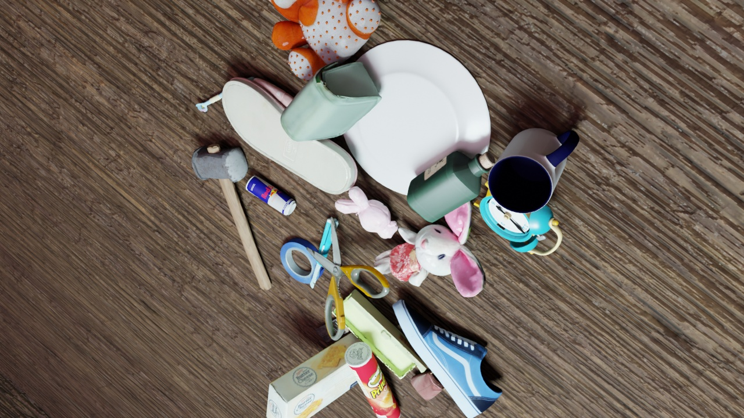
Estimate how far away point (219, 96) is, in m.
0.917
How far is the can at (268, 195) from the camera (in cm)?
97.8
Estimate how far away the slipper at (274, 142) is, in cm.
87.3
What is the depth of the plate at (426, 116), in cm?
78.5
